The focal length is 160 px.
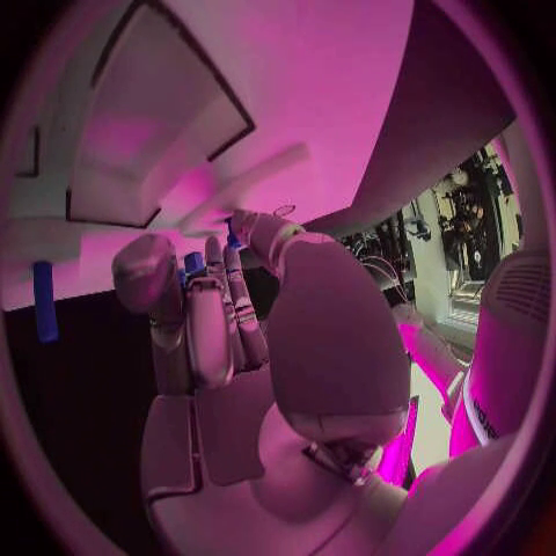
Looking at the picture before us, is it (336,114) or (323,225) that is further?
(323,225)

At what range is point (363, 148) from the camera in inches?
3.47

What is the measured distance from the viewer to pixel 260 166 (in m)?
0.083

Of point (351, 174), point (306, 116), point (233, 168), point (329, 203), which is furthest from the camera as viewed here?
point (329, 203)

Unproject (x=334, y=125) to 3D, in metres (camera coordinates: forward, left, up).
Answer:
(0.065, -0.032, 0.065)

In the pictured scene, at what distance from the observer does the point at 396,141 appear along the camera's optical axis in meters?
0.083

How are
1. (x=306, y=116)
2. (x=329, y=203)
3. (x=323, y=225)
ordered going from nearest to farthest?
(x=306, y=116) → (x=329, y=203) → (x=323, y=225)

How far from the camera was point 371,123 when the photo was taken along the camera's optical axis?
0.213 ft

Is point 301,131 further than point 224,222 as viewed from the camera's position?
No

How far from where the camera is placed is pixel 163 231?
106mm

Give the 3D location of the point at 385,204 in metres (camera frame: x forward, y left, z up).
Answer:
(0.257, -0.224, 0.118)

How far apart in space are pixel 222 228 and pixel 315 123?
4.27 inches

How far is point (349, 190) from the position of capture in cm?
15.7

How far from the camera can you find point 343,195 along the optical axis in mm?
167

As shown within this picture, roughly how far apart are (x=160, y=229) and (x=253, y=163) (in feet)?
0.274

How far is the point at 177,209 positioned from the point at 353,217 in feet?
1.070

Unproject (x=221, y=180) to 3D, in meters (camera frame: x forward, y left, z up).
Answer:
(0.083, 0.031, 0.047)

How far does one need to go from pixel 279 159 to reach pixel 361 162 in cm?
7.8

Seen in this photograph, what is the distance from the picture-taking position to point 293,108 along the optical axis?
0.171 ft

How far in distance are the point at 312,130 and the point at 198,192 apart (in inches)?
2.83

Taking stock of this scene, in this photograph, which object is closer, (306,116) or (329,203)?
(306,116)

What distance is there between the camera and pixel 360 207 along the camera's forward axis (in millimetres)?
245

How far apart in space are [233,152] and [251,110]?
2.2cm
